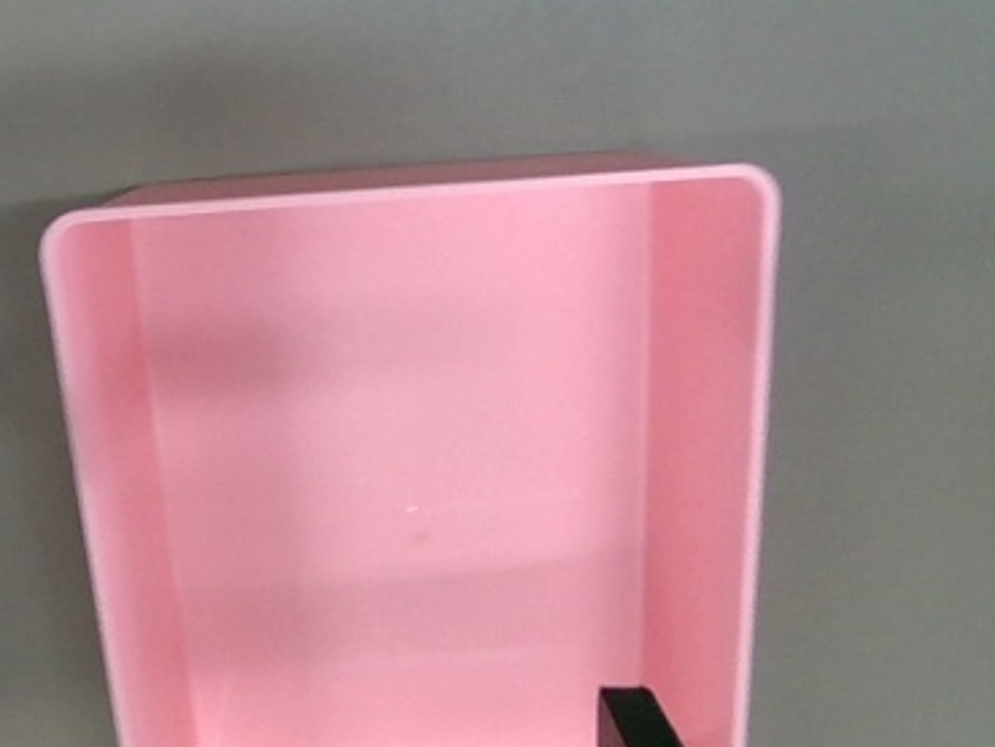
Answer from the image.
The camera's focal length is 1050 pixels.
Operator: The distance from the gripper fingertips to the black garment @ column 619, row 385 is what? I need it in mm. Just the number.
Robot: not in the image
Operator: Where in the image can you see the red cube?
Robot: no red cube visible
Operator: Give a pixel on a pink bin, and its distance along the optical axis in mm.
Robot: column 411, row 486, 474 millimetres
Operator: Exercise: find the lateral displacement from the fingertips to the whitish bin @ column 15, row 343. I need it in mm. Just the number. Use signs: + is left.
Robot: not visible
